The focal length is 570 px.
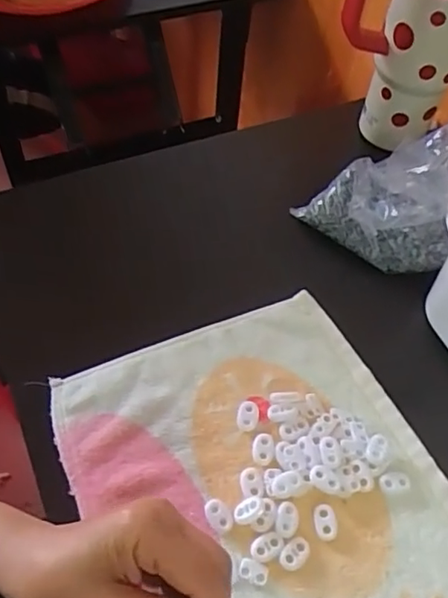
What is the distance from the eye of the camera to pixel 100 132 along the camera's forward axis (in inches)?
45.52

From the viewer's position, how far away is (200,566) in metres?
0.296

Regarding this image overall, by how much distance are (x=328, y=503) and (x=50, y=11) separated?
26.68 inches

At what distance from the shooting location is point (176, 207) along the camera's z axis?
621 millimetres

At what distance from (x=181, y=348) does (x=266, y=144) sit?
0.245 meters

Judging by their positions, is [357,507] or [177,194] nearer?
[357,507]

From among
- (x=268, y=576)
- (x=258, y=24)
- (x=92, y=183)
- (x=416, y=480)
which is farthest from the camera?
(x=258, y=24)

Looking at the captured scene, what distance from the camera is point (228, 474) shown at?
39.8 centimetres

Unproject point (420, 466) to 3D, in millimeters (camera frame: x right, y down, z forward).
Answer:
(141, 120, 411)

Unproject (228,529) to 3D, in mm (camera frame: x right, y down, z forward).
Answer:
(3, 149, 372)

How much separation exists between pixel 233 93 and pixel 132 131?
21.6 cm

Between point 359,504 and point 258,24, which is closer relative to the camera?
point 359,504

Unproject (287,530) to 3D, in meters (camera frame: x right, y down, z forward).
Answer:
(0.041, 0.150, 0.373)

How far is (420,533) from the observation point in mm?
384

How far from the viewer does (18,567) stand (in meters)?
0.306

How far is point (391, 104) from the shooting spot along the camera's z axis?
564 mm

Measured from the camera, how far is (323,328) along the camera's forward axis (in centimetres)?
46.6

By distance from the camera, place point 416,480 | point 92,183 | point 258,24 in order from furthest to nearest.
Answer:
point 258,24 → point 92,183 → point 416,480

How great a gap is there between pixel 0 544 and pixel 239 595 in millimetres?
146

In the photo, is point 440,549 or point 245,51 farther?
point 245,51

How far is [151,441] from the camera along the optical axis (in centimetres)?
40.7

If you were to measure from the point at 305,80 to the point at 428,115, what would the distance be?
1.598 ft

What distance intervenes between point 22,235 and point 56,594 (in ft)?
1.386
